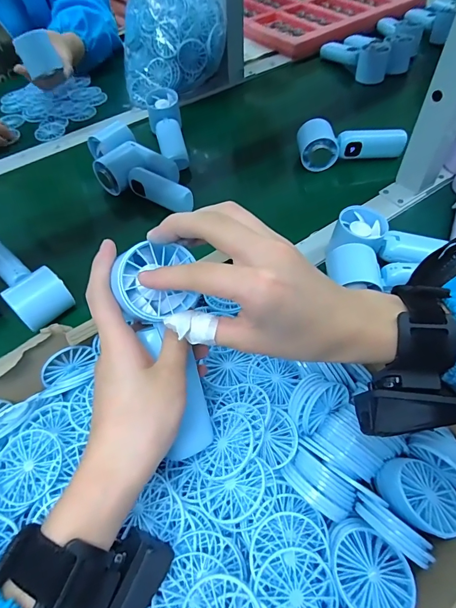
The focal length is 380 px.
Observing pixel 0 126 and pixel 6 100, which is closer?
pixel 0 126

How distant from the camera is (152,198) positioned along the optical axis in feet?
1.728

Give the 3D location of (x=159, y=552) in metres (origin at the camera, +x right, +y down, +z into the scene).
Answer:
(-0.041, 0.149, 0.226)

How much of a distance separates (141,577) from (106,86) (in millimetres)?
864

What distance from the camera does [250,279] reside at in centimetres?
20.4

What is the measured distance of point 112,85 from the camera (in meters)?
0.792

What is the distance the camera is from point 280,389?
12.75 inches

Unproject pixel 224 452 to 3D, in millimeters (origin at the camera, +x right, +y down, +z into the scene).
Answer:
(-3, 111, 284)

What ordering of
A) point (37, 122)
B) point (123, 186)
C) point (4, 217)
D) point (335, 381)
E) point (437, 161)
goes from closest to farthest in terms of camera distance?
point (335, 381) → point (437, 161) → point (123, 186) → point (37, 122) → point (4, 217)

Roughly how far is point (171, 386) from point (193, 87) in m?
0.641

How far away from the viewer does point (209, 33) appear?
631 millimetres

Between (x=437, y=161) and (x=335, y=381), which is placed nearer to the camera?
(x=335, y=381)

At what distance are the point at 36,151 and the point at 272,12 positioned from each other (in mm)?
610

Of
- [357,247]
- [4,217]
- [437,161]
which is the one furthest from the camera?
[4,217]

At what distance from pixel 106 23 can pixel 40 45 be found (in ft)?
0.792

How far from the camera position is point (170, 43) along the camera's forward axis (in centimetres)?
64.1

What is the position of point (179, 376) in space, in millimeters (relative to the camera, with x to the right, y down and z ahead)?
(-31, 47, 242)

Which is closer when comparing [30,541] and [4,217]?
[30,541]

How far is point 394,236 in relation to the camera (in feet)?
1.399

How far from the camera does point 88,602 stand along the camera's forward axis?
187 millimetres

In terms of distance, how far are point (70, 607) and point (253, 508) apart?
119 millimetres

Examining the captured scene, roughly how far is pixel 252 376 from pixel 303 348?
0.108 metres

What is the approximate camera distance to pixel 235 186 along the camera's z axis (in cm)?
83.3
